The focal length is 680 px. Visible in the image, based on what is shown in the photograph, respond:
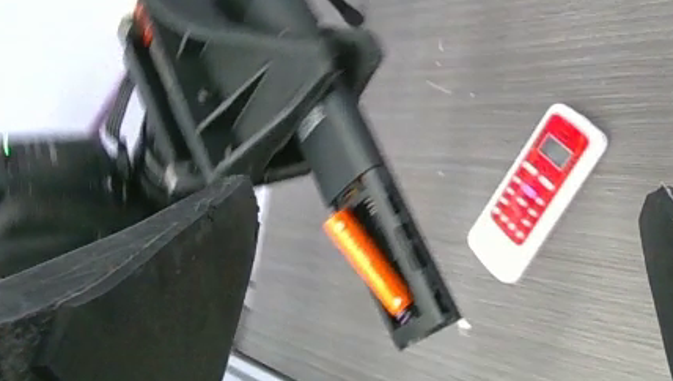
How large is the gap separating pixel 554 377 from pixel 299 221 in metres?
0.348

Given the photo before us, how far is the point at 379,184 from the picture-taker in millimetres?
247

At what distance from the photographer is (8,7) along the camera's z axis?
0.698 meters

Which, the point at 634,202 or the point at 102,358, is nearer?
the point at 102,358

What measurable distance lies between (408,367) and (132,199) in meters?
0.306

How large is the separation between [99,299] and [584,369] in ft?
1.380

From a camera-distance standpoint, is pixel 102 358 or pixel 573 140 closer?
pixel 102 358

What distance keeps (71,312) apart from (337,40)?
0.185 meters

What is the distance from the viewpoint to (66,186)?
0.350 metres

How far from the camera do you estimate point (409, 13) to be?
2.136 feet

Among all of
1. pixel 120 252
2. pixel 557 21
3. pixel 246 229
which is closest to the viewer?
pixel 120 252

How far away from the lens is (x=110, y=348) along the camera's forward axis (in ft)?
0.319

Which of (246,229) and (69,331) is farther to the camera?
(246,229)

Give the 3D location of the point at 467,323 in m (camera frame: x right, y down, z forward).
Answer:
(0.105, 0.104, 0.538)

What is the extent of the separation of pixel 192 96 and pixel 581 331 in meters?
0.307

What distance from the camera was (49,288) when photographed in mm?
96

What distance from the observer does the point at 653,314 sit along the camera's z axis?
16.31 inches

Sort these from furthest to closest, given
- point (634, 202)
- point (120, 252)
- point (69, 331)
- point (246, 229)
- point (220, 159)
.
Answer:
point (634, 202) > point (220, 159) > point (246, 229) > point (120, 252) > point (69, 331)

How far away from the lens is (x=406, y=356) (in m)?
0.587

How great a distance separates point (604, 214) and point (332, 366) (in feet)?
1.041

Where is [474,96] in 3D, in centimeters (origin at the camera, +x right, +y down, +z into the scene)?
(11.7, -7.9, 56.5)

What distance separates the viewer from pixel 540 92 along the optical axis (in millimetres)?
510

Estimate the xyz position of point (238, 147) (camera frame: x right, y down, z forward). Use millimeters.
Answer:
(-39, -19, 294)
